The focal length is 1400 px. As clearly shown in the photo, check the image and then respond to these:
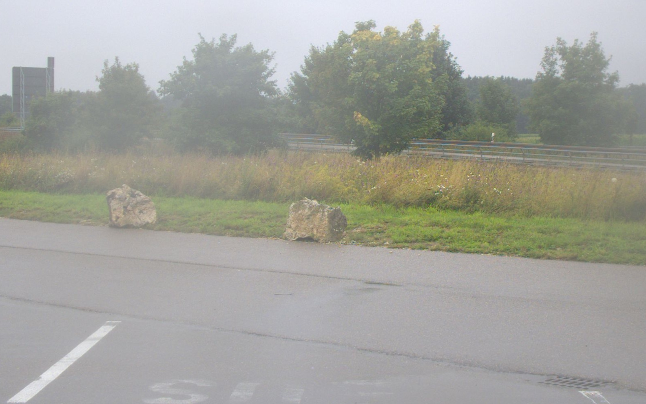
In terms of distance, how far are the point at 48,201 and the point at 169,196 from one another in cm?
272

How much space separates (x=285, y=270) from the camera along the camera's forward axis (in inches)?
652

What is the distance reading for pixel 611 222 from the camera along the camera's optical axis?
65.4ft

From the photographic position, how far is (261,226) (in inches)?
870

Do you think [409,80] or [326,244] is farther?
[409,80]

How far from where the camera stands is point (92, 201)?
89.6 feet

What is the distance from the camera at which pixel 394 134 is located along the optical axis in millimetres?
56042

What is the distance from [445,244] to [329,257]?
6.57 ft

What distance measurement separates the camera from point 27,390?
9.14m

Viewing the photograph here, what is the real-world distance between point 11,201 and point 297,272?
13398mm

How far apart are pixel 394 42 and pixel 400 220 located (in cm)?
3494

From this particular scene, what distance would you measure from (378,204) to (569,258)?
633 cm

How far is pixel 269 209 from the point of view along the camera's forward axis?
23664 millimetres

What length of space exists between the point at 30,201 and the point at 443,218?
1034cm

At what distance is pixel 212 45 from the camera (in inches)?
3068

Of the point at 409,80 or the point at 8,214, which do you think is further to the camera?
the point at 409,80

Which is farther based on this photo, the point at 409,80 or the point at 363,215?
the point at 409,80

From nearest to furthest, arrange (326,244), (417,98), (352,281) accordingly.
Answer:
(352,281) → (326,244) → (417,98)

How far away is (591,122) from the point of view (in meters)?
80.1

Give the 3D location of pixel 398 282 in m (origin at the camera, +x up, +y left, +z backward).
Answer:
(-0.87, -0.82, -15.28)

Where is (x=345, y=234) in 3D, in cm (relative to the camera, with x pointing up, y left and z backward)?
(-47, -32, -1997)

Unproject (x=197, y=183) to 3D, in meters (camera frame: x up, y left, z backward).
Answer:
(0.35, 2.41, -26.77)

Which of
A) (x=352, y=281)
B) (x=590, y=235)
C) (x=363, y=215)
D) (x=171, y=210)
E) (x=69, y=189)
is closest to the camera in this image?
(x=352, y=281)
